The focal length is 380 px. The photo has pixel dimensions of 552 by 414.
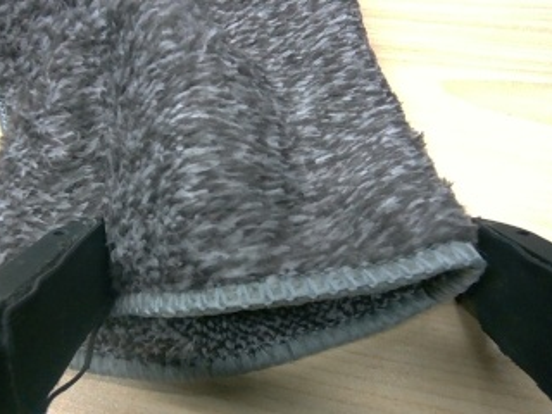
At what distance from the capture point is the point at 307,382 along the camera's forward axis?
3.63 inches

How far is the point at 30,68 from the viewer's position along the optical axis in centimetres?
8.6

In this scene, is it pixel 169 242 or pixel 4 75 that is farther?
pixel 4 75

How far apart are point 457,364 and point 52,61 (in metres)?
0.121

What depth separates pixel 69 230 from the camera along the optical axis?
69 mm

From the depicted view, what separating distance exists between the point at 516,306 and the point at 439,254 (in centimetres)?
1.8

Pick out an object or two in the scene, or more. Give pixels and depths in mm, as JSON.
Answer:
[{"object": "stitched hem", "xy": [299, 288], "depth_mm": 63}]

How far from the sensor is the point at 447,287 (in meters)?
0.082

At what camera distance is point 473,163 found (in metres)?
0.123

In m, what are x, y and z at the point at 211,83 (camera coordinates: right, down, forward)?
(-0.013, -0.025, 0.076)

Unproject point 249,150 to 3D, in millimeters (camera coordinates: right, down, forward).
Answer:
(-5, -11, 74)

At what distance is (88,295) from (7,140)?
0.143ft

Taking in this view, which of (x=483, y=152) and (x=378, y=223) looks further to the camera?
(x=483, y=152)

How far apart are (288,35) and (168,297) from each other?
0.089 m

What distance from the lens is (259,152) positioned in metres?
0.077

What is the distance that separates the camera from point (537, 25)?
0.153 meters

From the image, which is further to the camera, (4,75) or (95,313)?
(4,75)

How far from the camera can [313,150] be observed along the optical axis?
9.4 cm
